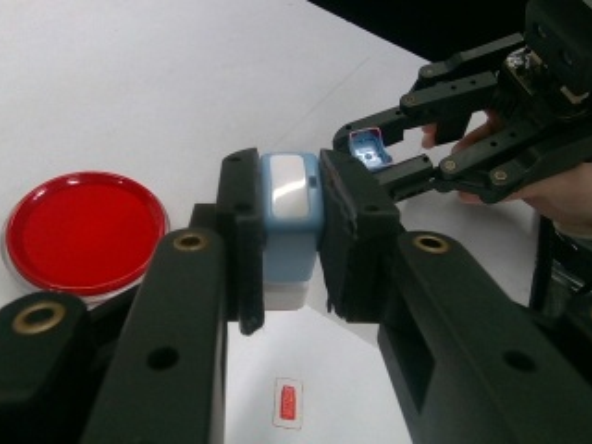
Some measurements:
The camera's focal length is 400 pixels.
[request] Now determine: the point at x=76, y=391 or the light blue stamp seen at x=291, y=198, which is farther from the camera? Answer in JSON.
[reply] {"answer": "light blue stamp seen at x=291, y=198"}
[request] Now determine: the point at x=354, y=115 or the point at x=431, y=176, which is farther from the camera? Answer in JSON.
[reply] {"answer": "point at x=354, y=115"}
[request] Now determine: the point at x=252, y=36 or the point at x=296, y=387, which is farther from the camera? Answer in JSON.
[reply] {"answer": "point at x=252, y=36"}
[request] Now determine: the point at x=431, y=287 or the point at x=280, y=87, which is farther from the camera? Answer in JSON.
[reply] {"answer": "point at x=280, y=87"}
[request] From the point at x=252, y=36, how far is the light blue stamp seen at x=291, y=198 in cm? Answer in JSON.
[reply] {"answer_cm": 33.7}
